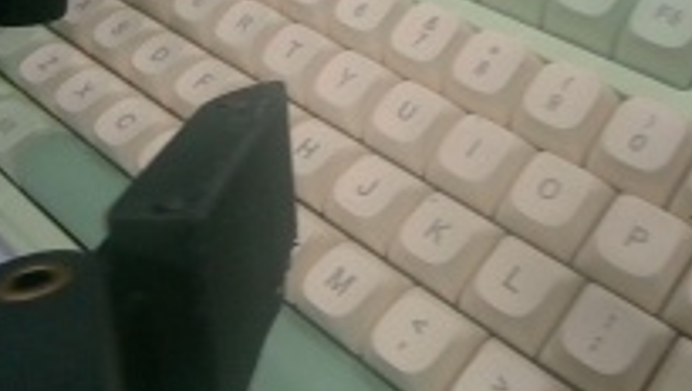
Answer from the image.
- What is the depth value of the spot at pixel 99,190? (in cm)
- 18.2cm
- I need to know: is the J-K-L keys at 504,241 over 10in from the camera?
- no
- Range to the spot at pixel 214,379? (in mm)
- 77mm
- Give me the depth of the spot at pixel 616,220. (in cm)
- 13.2cm
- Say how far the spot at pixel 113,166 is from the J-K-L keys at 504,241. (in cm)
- 9.9cm
